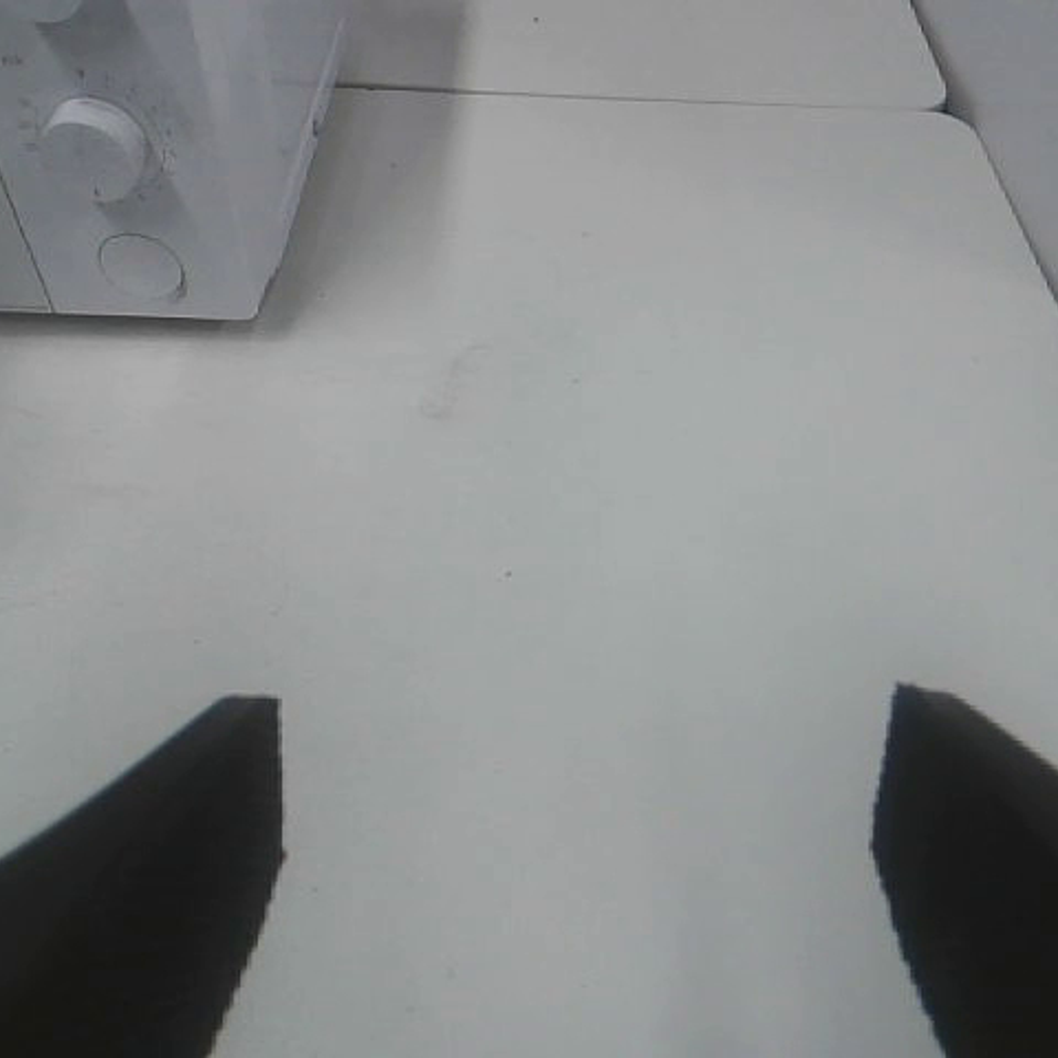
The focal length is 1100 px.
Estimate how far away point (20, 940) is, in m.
0.072
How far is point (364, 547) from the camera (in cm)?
45.1
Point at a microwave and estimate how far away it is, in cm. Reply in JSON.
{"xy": [89, 155], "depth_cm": 43.1}
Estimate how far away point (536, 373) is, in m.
0.526
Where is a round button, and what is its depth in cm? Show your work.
Pixel: (144, 265)
Edges: (101, 262), (184, 271)
Size in pixels = √((184 - 101)² + (271 - 262)²) = 83 px
Actual size ≈ 3.6 cm
Distance from the camera = focal length · actual size / size in pixels = 1100 · 3.6 / 83 = 47.7 cm
